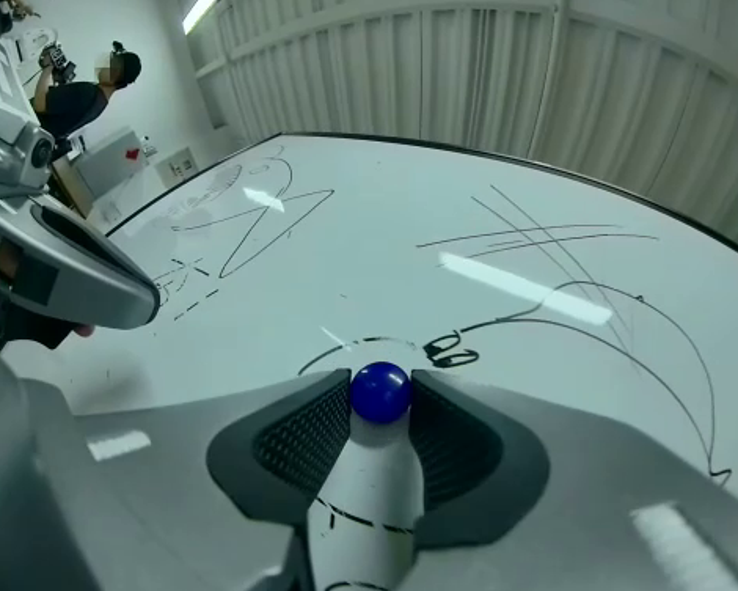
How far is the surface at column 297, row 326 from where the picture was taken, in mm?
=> 152 mm
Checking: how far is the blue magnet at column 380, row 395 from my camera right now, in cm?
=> 11.1 cm
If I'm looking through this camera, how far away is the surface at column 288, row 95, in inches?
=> 71.1 in
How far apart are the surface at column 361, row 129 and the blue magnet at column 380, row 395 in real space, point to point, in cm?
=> 207.2 cm
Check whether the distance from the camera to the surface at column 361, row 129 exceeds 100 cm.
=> yes
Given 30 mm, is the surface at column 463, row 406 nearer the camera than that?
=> no
